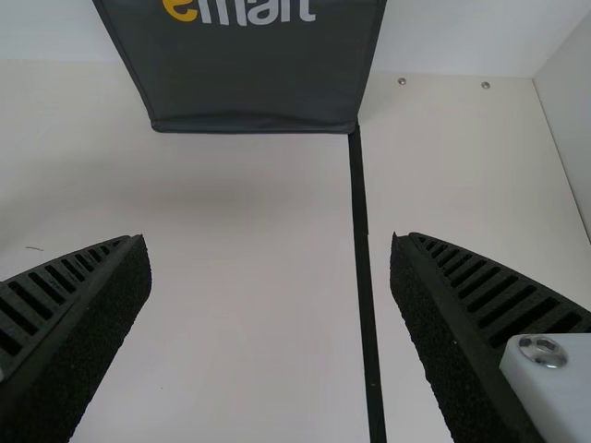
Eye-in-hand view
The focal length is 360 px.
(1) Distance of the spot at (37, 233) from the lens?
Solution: 45.2 cm.
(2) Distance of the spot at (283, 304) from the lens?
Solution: 42.7 cm.
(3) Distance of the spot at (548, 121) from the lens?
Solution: 56.7 cm.
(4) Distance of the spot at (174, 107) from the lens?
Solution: 48.7 cm.
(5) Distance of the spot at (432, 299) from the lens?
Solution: 8.3 cm.
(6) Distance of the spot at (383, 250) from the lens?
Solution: 46.2 cm.
